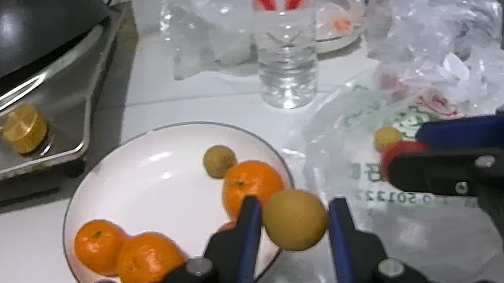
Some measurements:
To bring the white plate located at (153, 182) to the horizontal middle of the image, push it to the right.
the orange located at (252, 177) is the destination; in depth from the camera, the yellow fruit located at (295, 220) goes farther
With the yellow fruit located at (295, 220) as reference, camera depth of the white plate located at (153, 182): farther.
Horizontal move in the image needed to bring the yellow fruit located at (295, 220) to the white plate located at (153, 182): left.
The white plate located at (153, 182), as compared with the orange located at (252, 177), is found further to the left in the image.
